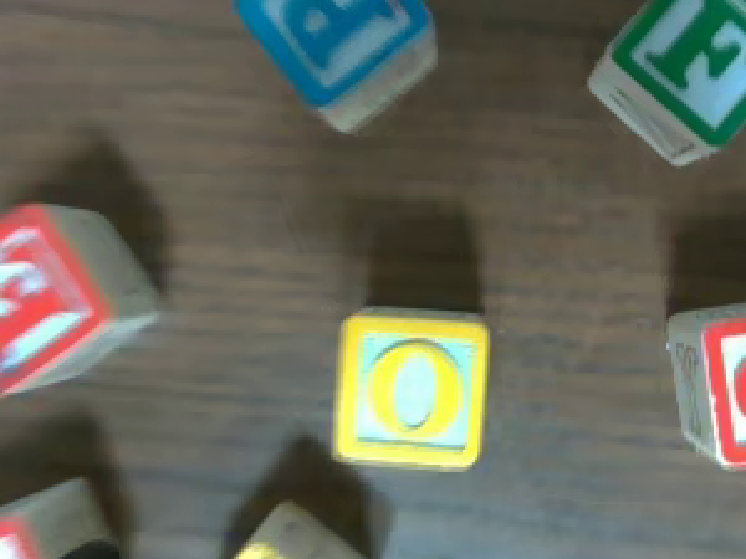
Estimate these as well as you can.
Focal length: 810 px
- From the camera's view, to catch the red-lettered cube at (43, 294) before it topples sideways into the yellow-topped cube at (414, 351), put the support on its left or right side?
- Right.
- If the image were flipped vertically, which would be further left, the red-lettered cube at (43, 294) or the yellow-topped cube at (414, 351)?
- The red-lettered cube.
